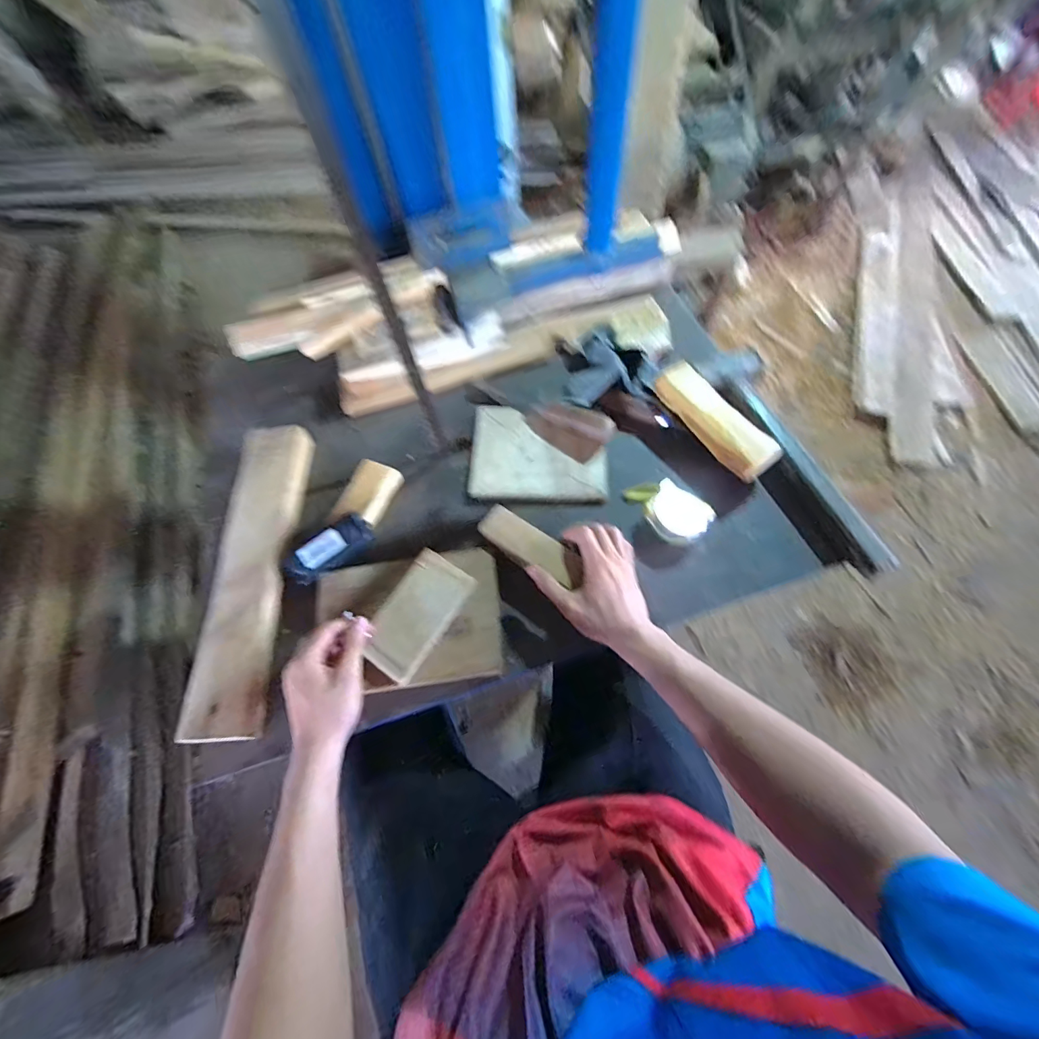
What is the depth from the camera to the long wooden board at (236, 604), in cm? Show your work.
Opposite edges: (290, 424), (216, 742)
Actual span parallel to the image plane ≈ 39.7 cm
Apparent span = sqrt((290 - 216)^2 + (742 - 424)^2) = 326 px
Focal length ≈ 460 px
Distance from the camera = focal length * actual span / apparent span = 460 * 39.7 / 326 = 56.0 cm
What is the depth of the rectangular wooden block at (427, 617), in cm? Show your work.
Opposite edges: (454, 565), (376, 669)
Actual span parallel to the image plane ≈ 14.5 cm
Apparent span = sqrt((454 - 376)^2 + (669 - 565)^2) = 130 px
Distance from the camera = focal length * actual span / apparent span = 460 * 14.5 / 130 = 51.3 cm
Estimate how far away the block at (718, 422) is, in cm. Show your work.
Opposite edges: (659, 373), (768, 469)
Actual span parallel to the image plane ≈ 19.1 cm
Apparent span = sqrt((768 - 659)^2 + (469 - 373)^2) = 145 px
Distance from the camera = focal length * actual span / apparent span = 460 * 19.1 / 145 = 60.6 cm
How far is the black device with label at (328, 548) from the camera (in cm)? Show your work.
Opposite edges: (289, 577), (366, 520)
Actual span parallel to the image plane ≈ 11.7 cm
Apparent span = sqrt((366 - 289)^2 + (577 - 520)^2) = 96 px
Distance from the camera = focal length * actual span / apparent span = 460 * 11.7 / 96 = 56.1 cm
